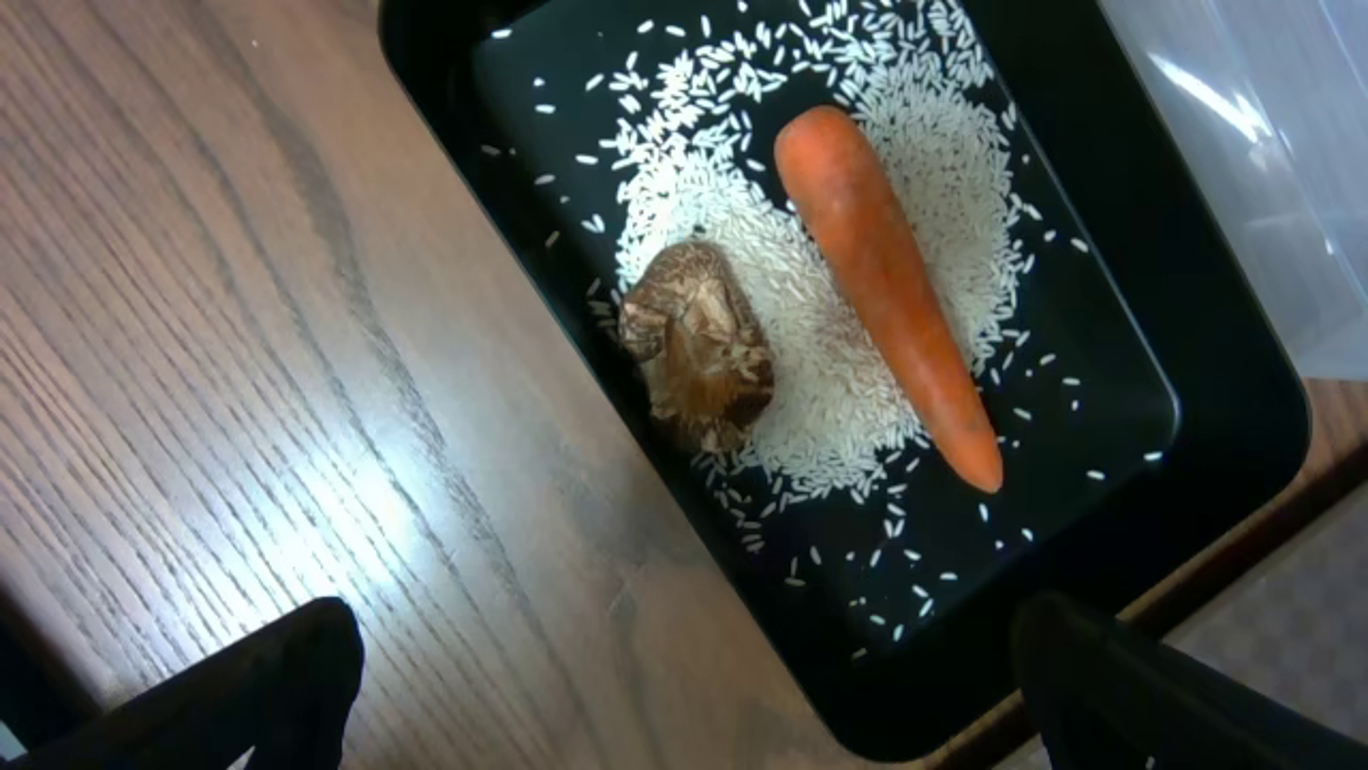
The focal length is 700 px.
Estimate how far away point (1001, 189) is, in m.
0.244
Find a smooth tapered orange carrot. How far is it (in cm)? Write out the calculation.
Position in the image: (834, 178)
Opposite edges: (800, 116), (1002, 483)
Apparent span = sqrt((1002 - 800)^2 + (483 - 116)^2) = 419 px
Physical span ≈ 13.7 cm
Depth = focal length * physical span / apparent span = 700 * 13.7 / 419 = 22.9 cm
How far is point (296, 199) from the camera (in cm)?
21.6
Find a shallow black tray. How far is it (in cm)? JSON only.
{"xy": [1118, 527], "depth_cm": 24.8}
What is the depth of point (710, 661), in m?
0.242
